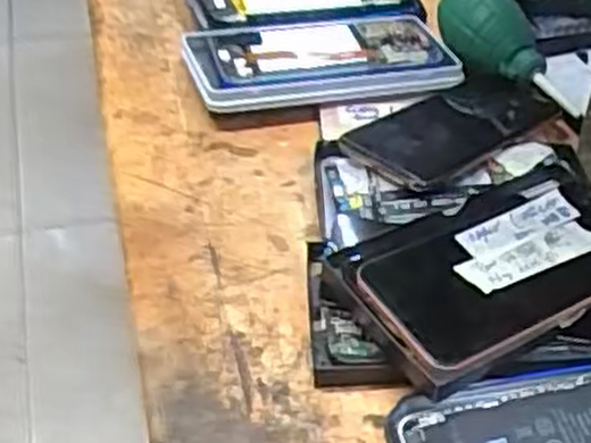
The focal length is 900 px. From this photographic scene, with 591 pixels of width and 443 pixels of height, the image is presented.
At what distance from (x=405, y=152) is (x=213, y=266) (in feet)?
0.452

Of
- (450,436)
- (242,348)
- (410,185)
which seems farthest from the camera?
(410,185)

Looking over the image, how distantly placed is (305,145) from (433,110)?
8.9cm

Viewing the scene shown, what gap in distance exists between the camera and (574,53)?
27.26 inches

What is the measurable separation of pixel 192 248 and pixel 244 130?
4.44 inches

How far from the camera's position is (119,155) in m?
0.594

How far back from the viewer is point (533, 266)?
0.474 metres

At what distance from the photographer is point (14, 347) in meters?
1.342

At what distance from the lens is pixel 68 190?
153.6 centimetres

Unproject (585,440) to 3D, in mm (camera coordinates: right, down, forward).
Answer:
(141, 108, 418)

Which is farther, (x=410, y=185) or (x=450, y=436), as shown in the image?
(x=410, y=185)

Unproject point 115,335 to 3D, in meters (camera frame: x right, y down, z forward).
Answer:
(-0.245, 0.165, 1.364)

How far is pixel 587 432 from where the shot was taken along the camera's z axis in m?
0.421

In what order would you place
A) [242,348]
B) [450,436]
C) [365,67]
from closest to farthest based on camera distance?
[450,436] → [242,348] → [365,67]

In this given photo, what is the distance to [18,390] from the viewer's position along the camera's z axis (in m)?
1.292

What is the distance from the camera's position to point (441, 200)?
0.536m

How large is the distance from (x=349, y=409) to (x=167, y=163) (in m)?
0.214

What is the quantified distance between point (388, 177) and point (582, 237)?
12.5 centimetres

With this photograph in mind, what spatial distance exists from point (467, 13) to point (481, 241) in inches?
9.34

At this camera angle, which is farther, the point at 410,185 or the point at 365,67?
the point at 365,67

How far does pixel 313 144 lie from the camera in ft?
1.989

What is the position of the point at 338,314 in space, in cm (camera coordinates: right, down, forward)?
(2.3, 4.8, 47.4)
